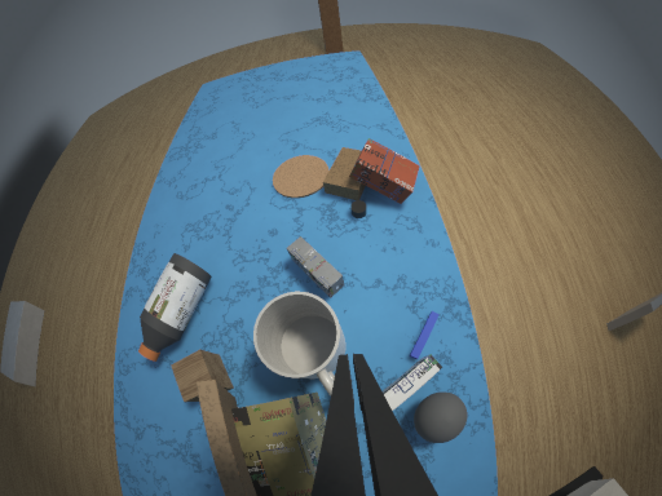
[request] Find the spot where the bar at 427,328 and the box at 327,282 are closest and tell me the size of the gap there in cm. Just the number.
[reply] 11.4
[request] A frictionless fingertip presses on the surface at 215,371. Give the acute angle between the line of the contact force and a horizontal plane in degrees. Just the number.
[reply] 1
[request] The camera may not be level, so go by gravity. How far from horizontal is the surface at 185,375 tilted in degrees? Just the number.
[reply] 0
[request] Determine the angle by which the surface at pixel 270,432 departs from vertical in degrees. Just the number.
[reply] 90
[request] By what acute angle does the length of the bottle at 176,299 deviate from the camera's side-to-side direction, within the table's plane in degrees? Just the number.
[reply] 68
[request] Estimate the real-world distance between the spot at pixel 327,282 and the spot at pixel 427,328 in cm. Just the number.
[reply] 13.1
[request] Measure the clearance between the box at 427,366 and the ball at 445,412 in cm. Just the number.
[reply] 1.6
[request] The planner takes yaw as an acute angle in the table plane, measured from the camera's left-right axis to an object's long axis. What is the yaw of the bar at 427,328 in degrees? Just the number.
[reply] 58
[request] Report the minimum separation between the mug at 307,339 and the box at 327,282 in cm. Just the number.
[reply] 2.4
